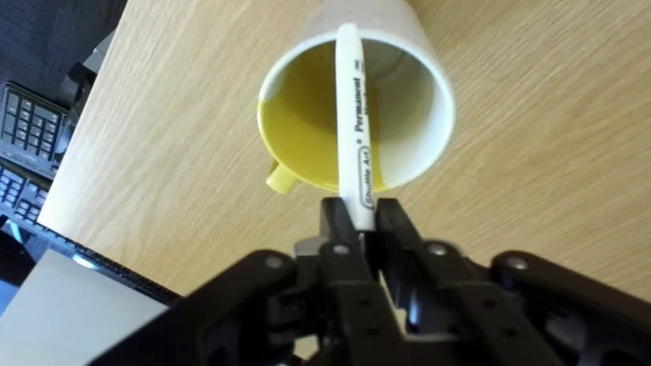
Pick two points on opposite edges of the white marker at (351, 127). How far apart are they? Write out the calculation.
Physical span ≈ 1.1 cm
Opposite edges: (337, 128), (369, 126)
Span in pixels = √((369 − 337)² + (128 − 126)²) = 32 px
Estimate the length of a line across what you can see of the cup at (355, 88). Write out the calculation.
Physical span ≈ 9.0 cm
Opposite edges: (260, 90), (451, 88)
Span in pixels = √((451 − 260)² + (90 − 88)²) = 191 px
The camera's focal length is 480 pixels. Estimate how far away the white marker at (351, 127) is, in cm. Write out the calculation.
Distance = focal length × physical span ÷ span in pixels = 480 × 1.1 ÷ 32 = 16.5 cm
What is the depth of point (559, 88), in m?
0.319
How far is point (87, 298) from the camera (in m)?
0.694
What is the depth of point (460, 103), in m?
0.339
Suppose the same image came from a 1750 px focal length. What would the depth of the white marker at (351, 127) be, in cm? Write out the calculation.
Distance = focal length × physical span ÷ span in pixels = 1750 × 1.1 ÷ 32 = 60.2 cm
